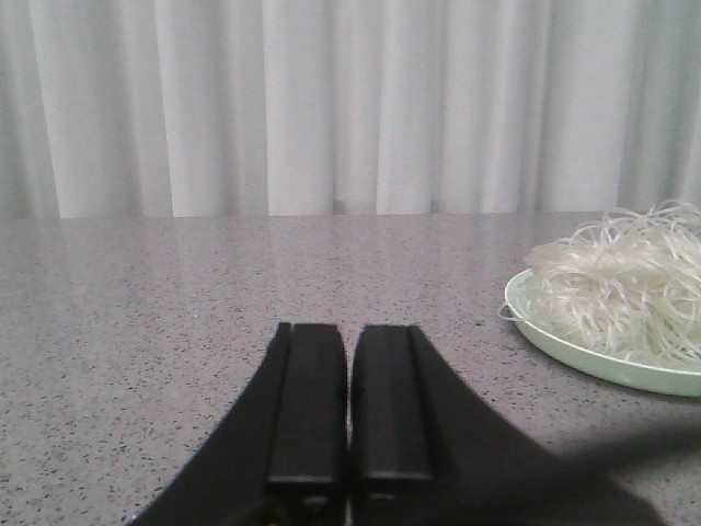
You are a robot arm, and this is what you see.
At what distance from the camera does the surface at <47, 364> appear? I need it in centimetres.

35.2 centimetres

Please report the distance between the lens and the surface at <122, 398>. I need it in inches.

12.2 inches

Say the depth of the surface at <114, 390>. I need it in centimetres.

31.9 centimetres

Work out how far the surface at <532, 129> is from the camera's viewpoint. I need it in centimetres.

72.5 centimetres

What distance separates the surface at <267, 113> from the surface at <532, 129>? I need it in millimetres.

353 millimetres

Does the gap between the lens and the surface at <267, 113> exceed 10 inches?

yes

